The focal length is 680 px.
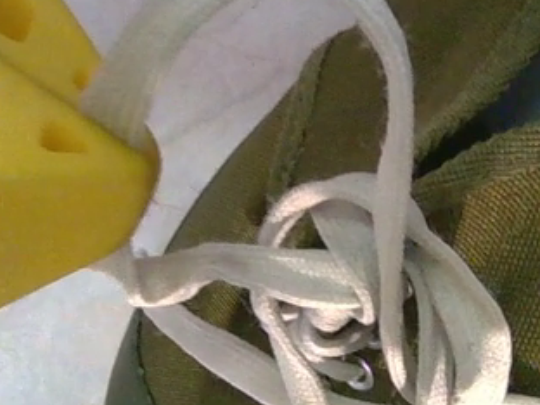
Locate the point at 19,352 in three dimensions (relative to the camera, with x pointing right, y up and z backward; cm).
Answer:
(-10.3, -6.2, -30.2)

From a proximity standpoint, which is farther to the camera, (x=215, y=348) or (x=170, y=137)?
(x=170, y=137)

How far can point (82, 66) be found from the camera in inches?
3.61

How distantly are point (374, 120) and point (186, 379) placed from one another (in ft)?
0.283

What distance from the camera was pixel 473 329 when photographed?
0.346ft

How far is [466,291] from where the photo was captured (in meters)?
0.107

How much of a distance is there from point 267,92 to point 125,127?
137 millimetres

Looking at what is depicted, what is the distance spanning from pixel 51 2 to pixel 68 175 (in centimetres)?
2.9

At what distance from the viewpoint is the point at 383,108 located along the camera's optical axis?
5.43 inches

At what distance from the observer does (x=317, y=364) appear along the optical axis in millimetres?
136

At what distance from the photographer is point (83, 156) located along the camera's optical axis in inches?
3.23

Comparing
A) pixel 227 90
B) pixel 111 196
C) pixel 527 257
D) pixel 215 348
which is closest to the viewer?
pixel 111 196

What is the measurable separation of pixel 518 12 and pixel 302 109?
2.17 inches

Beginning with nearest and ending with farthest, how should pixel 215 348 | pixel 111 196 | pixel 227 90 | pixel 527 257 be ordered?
1. pixel 111 196
2. pixel 527 257
3. pixel 215 348
4. pixel 227 90

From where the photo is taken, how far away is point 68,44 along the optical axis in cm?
9.2

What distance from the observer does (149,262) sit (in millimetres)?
108

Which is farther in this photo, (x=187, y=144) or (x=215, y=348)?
(x=187, y=144)

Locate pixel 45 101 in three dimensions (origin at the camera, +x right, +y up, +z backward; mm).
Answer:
(-25, 12, -82)

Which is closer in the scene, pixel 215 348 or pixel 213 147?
pixel 215 348

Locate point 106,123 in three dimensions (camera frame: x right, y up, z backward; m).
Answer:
(-0.020, 0.010, -0.086)

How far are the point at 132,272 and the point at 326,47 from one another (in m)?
0.073

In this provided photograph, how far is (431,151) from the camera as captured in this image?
0.392ft

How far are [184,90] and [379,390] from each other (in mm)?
147
